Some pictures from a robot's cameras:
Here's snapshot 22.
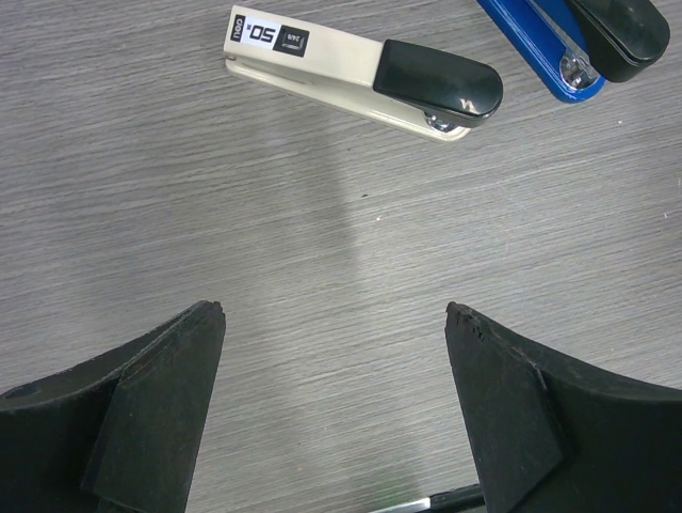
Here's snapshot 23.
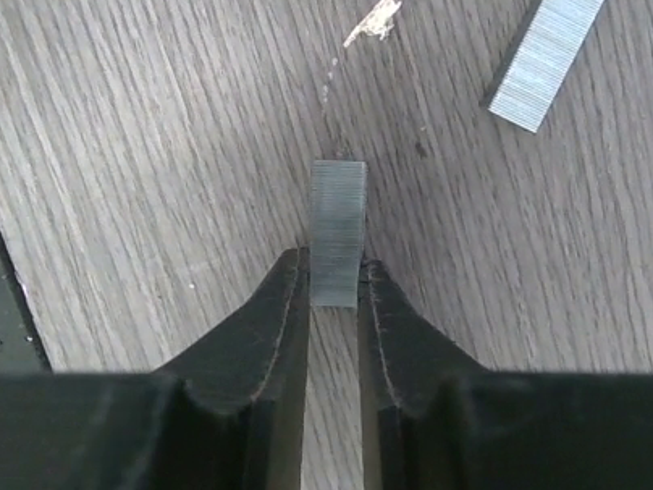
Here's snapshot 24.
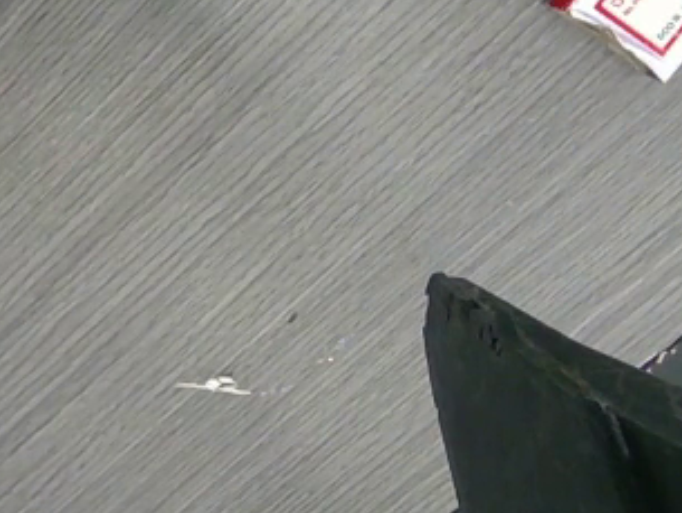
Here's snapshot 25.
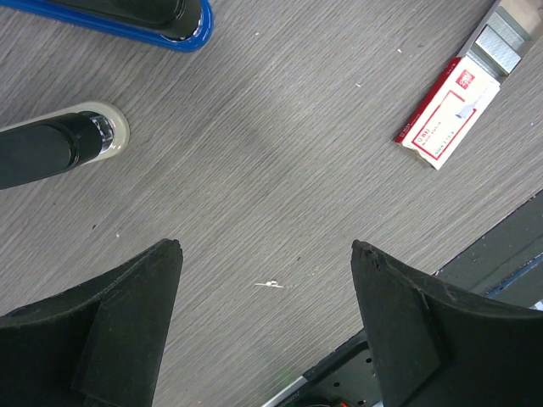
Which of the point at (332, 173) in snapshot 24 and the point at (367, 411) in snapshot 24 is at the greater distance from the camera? the point at (367, 411) in snapshot 24
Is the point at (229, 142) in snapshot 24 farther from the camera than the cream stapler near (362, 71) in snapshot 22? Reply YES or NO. YES
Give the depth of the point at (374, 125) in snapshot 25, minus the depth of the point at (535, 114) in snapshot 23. 0.102 m
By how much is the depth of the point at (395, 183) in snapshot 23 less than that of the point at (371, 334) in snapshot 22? 0.139 m
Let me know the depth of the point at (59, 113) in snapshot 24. around 0.227 m
